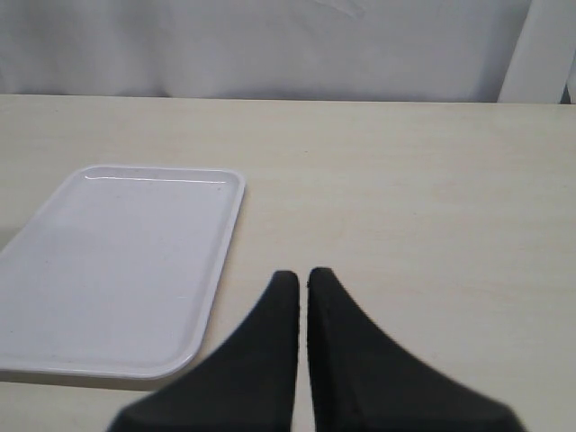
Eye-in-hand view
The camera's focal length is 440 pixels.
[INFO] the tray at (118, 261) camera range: 390 mm
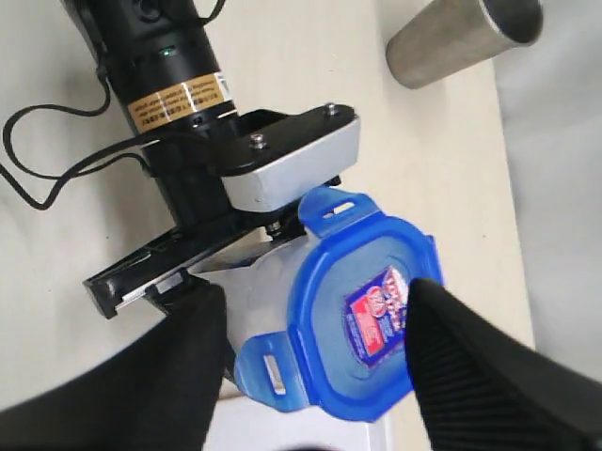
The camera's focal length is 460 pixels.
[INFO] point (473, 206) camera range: 536 mm
